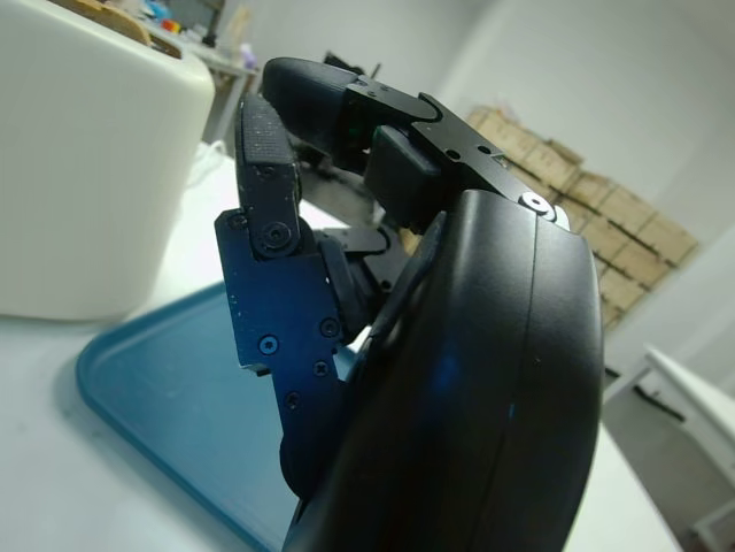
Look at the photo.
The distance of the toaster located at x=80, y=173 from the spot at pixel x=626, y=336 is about 3850 mm.
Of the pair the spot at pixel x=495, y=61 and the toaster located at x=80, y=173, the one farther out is the spot at pixel x=495, y=61.
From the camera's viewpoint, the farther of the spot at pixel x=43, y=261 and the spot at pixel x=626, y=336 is the spot at pixel x=626, y=336.
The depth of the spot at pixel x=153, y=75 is 160 mm.
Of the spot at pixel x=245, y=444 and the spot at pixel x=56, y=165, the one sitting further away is the spot at pixel x=245, y=444.
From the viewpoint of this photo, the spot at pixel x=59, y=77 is 146 mm away.
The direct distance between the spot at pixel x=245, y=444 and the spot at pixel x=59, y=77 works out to 208 mm.
